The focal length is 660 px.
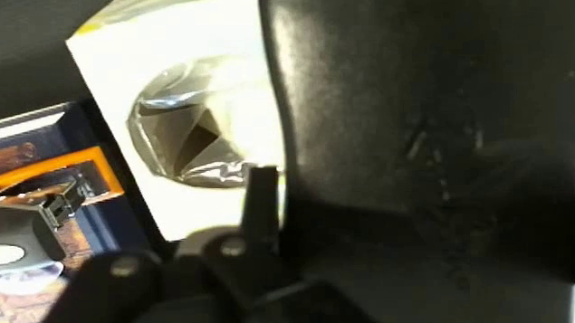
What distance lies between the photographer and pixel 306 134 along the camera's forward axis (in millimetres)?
134

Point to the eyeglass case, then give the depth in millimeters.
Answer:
(426, 61), 127 millimeters

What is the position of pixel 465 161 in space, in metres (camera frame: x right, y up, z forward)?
(0.036, 0.000, 0.133)

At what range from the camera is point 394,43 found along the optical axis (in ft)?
0.415

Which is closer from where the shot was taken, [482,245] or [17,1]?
[482,245]

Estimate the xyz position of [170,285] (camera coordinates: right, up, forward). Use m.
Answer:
(-0.021, -0.022, 0.119)

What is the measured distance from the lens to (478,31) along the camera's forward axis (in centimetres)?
12.4

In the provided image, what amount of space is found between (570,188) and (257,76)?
17.7cm

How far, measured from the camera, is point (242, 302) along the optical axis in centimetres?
10.5

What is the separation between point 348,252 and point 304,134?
0.089ft

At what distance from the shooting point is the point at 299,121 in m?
0.133

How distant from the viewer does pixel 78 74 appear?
44.5 cm

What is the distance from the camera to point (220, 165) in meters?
0.320

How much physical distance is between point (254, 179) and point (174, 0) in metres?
0.151

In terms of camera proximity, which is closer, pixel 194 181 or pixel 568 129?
pixel 568 129

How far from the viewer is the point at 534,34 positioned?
0.124 metres

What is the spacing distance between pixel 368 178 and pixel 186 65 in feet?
0.544

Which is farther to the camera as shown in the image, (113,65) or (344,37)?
(113,65)
